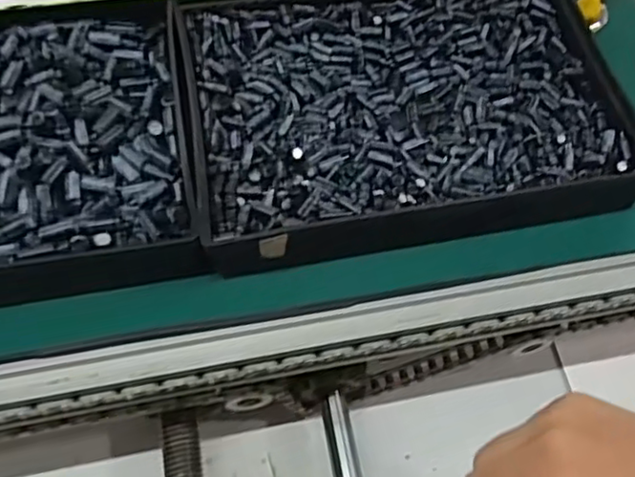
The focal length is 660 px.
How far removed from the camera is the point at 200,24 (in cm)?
37.8

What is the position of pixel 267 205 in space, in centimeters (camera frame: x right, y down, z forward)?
(-2.3, -1.6, 31.3)

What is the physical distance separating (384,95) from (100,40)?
6.19 inches

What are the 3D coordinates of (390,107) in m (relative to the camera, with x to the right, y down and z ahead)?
(0.040, -0.072, 0.361)

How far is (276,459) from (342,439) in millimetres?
52

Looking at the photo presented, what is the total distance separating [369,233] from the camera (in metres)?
0.311

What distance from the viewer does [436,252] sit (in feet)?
1.391

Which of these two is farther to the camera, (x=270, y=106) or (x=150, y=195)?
(x=270, y=106)

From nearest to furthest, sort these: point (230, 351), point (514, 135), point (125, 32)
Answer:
point (230, 351)
point (514, 135)
point (125, 32)

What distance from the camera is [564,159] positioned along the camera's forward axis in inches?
12.89

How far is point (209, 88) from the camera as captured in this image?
1.174 feet

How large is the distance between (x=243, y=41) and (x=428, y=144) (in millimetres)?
123

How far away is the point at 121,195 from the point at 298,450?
18.3 cm

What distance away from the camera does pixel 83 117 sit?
0.352 m

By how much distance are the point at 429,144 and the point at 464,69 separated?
0.214 ft

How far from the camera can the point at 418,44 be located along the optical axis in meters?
0.382

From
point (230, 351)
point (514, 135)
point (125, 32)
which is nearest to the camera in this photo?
point (230, 351)

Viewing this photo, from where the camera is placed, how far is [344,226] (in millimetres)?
308

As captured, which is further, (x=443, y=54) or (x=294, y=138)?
(x=443, y=54)

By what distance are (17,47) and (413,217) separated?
228 mm

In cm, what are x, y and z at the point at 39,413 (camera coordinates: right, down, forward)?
(-12.6, 8.0, 30.6)

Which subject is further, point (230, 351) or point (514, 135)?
point (514, 135)

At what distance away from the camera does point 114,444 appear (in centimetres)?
40.1
